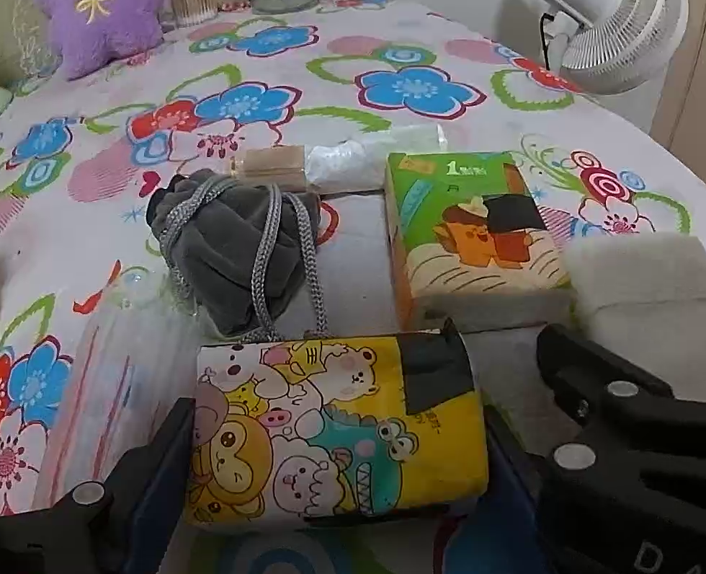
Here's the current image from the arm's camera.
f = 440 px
(1) Work out how far the spot at (10, 160) is from the camera's viewpoint.
Solution: 10 inches
(2) distance from camera to the spot at (56, 191)?
Solution: 9 inches
(3) Need the farther of the spot at (596, 201) and the spot at (514, 289) from the camera.
Solution: the spot at (596, 201)
(4) Can you tell how far the spot at (344, 520) is from the camera?
Solution: 4 inches
